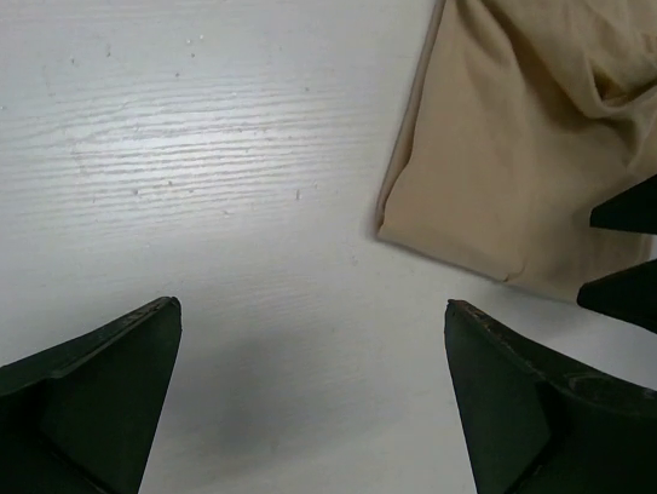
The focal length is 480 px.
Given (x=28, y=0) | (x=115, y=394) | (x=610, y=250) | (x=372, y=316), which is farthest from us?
(x=610, y=250)

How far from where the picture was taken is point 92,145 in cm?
24.9

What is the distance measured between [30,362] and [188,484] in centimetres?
21.4

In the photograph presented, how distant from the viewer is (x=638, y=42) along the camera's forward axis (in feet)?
1.113

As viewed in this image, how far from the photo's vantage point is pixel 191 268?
26.8 cm

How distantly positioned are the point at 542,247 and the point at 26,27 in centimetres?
32.8

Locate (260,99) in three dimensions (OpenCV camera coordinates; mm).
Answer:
(-39, -85, 276)

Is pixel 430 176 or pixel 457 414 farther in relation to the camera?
pixel 457 414

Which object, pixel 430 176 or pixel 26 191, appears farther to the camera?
pixel 430 176

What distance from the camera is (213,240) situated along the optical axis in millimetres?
271

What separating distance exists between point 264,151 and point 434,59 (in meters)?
0.120

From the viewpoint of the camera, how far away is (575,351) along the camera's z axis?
357mm

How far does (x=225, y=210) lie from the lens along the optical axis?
272 millimetres

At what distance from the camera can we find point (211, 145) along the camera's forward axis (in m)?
0.268

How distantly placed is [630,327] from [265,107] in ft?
1.075

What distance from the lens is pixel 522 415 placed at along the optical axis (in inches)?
3.49

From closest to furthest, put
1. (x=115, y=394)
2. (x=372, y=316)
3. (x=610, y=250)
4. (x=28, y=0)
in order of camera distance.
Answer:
(x=115, y=394)
(x=28, y=0)
(x=372, y=316)
(x=610, y=250)

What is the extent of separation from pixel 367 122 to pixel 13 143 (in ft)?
0.636

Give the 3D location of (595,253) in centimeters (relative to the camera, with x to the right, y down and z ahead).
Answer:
(18.8, 0.5, 33.2)

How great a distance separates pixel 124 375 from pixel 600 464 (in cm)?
9.7

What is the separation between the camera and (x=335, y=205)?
0.293 m

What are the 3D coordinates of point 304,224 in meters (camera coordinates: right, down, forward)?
(-0.015, -0.013, 0.287)

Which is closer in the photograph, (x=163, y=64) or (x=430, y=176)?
(x=163, y=64)
